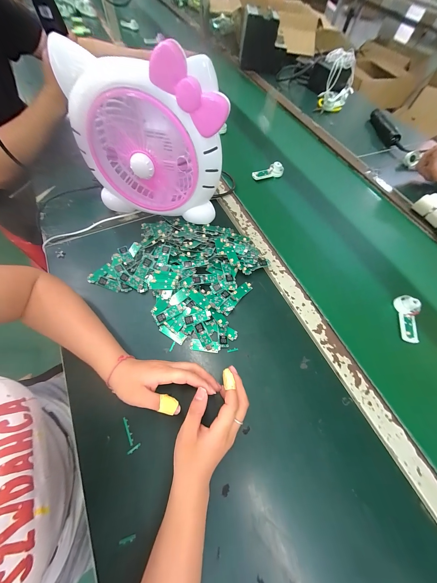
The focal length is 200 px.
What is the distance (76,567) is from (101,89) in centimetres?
76.3

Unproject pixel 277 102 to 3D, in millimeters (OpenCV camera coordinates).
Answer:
(196, -633, 678)

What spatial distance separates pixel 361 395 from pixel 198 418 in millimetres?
271

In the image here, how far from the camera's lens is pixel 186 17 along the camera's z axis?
53.21 inches

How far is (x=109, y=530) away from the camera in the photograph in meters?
0.25

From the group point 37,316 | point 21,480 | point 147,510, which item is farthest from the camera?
point 37,316

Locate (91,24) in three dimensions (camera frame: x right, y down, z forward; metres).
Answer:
(-0.619, -1.301, 0.984)

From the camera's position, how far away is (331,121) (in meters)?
0.78

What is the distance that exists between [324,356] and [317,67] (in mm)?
1135

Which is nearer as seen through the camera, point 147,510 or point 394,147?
point 147,510

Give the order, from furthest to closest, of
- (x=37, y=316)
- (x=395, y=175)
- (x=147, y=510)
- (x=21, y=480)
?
1. (x=395, y=175)
2. (x=37, y=316)
3. (x=147, y=510)
4. (x=21, y=480)

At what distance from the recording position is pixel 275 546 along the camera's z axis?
0.45m

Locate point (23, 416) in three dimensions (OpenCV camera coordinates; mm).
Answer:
(-201, 129, 208)

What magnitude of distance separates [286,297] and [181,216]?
0.971 feet

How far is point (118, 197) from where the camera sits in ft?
1.43

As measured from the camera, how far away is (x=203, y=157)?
1.129ft

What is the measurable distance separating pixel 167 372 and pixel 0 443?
159mm

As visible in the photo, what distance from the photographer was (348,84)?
2.871 ft

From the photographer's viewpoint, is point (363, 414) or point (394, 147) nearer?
point (363, 414)

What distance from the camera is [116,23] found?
37.75 inches

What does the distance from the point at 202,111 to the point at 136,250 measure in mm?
266

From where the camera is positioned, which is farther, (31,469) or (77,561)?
(77,561)

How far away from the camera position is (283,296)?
40.8cm
